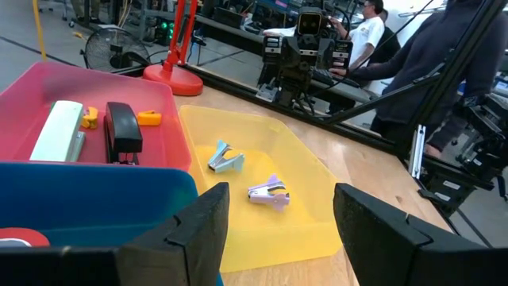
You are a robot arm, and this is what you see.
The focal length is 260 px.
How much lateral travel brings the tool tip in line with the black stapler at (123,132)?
16.4 cm left.

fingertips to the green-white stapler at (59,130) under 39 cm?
Yes.

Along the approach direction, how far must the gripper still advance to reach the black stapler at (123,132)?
Roughly 18.7 cm.

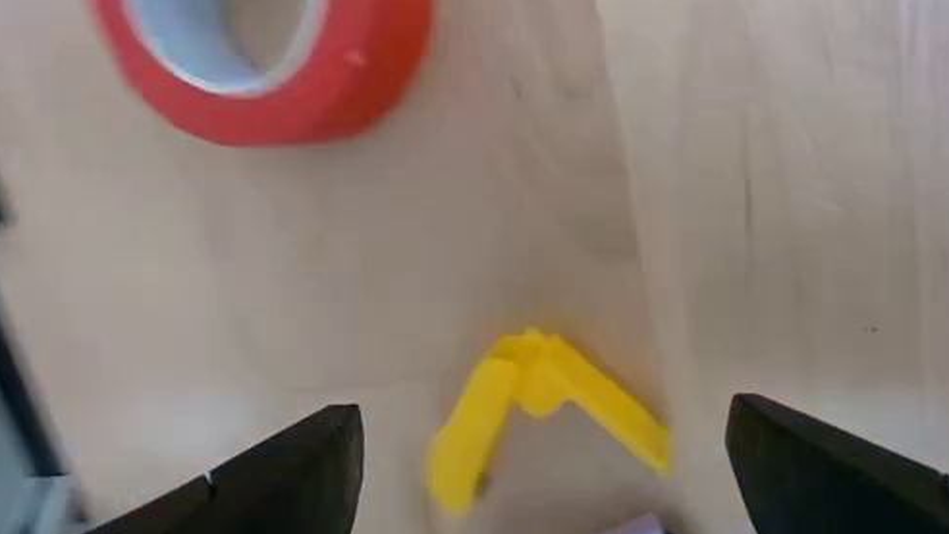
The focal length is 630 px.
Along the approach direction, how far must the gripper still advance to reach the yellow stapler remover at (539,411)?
Roughly 1.3 cm.

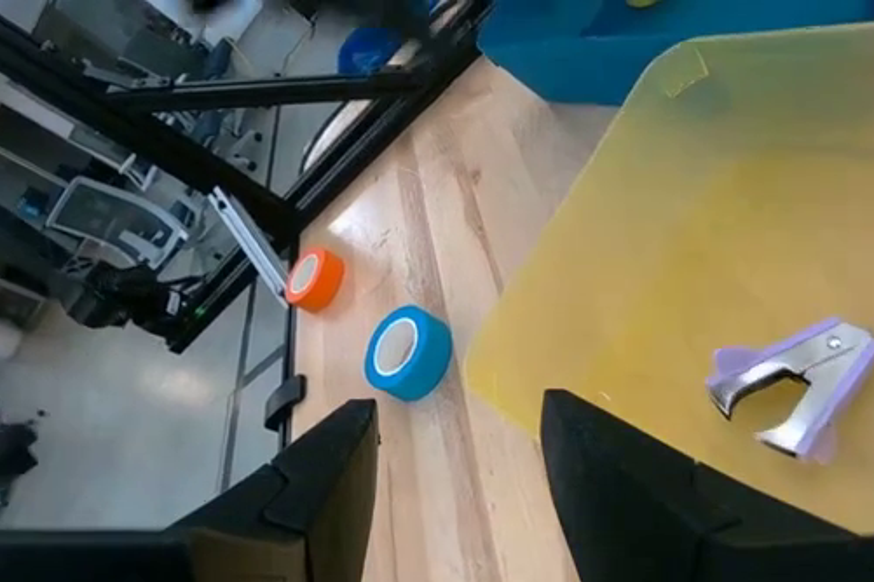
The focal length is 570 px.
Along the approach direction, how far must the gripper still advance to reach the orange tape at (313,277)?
Roughly 41.4 cm.

